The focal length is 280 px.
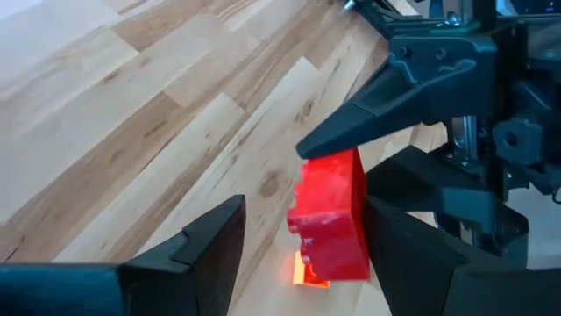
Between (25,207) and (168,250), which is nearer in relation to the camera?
(168,250)

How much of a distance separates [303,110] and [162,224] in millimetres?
222

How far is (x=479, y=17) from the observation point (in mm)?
121

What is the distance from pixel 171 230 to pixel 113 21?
22.9 cm

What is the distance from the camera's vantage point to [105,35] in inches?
11.38

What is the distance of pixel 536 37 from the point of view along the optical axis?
110 mm

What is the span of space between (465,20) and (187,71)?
0.274 metres

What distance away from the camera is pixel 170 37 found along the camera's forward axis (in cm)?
32.4

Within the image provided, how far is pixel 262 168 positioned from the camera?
0.321 metres

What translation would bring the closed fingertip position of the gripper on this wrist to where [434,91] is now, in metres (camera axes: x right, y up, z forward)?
(0.051, 0.047, 0.005)

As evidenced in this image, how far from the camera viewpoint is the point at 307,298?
11.60 inches

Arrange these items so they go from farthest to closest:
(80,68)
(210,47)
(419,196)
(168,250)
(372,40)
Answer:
(372,40)
(210,47)
(80,68)
(419,196)
(168,250)

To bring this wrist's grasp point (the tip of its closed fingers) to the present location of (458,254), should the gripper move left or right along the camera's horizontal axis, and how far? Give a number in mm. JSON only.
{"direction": "right", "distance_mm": 29}

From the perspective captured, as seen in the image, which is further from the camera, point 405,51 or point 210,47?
point 210,47

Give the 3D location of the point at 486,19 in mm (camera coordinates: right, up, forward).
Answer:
(88, 60, 120)

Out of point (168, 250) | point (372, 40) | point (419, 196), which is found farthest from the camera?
point (372, 40)

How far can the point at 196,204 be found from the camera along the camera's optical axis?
0.276 m

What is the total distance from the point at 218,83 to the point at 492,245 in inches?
11.58

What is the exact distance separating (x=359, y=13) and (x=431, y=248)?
1.825 ft

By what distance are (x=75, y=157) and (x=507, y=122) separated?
0.982ft

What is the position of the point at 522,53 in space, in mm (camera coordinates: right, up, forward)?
(96, 43, 113)

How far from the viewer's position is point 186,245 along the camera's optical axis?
0.067 m

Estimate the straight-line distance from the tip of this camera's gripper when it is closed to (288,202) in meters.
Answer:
0.214

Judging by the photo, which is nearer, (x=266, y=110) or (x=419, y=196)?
(x=419, y=196)

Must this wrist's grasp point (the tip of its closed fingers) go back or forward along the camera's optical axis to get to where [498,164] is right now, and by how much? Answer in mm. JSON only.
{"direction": "forward", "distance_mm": 18}

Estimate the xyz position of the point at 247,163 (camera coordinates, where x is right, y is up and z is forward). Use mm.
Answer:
(-38, -4, 314)

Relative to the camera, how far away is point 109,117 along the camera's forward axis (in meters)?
0.265
